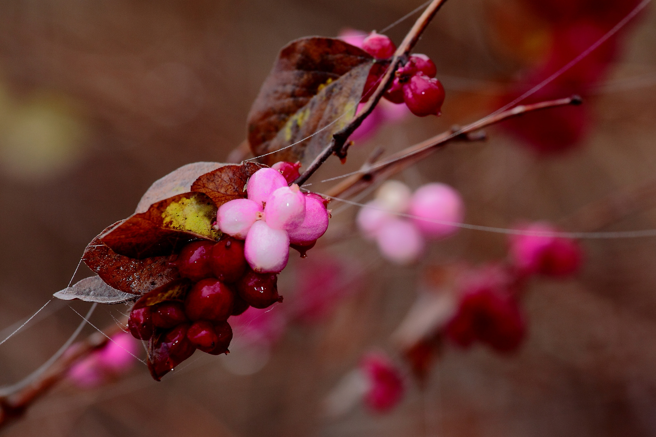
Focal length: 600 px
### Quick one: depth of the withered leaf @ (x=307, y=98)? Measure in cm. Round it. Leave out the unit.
8

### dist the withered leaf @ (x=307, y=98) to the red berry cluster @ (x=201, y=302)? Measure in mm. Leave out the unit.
32

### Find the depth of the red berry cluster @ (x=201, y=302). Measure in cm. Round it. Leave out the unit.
6

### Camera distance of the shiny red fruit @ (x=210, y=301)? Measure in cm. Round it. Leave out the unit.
6

